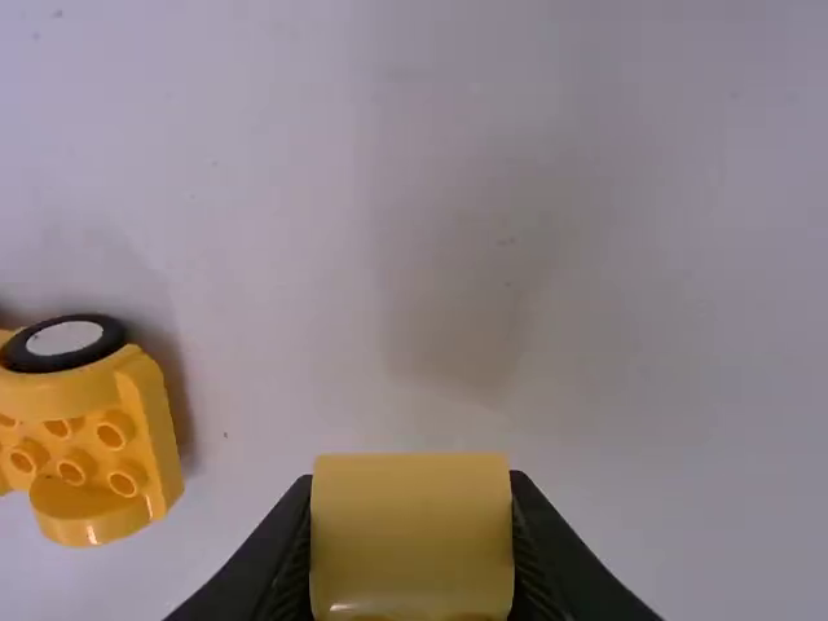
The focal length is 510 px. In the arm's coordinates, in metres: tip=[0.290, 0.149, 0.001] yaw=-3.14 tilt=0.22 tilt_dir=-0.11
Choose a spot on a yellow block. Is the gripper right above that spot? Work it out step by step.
Yellow block: pixel (412, 536)
Going straight down, the gripper lands at: (419, 502)
Error right in the picture ≈ 0.003 m
Error up in the picture ≈ 0.009 m, after correcting for the viewing angle (in raw pixels, the point is below the landing spot)
Picture right, in the arm's axes = (cos(yaw), sin(yaw)) = (cos(-3.14), sin(-3.14)) = (-1.000, -0.002)
Picture up, in the arm's axes = (-sin(yaw), cos(yaw)) = (0.002, -1.000)
Move = error right · picture right + error up · picture up = 0.003 · (-1.000, -0.002) + 0.009 · (0.002, -1.000) = (-0.003, -0.009) m
New position = tip + move = (0.290, 0.149) + (-0.003, -0.009) = (0.287, 0.140) m
Distance to move = √((-0.003)² + (-0.009)²) = 0.009 m
Lined up (within 0.02 m)? 0.009 < 0.02, so yes
